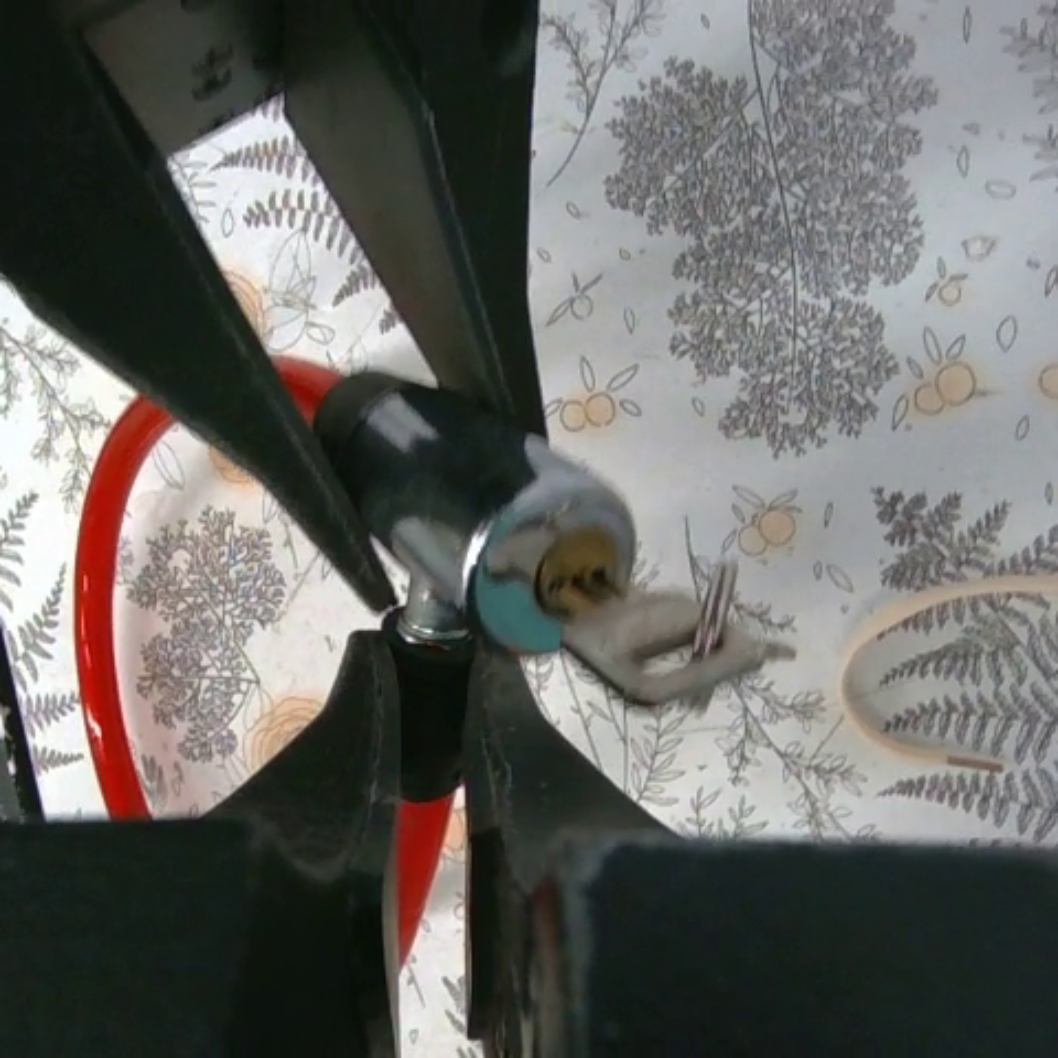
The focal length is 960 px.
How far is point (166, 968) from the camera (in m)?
0.031
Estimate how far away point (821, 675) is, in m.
0.265
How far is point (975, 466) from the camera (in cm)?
25.4
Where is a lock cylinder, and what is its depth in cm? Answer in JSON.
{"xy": [497, 519], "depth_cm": 10.9}
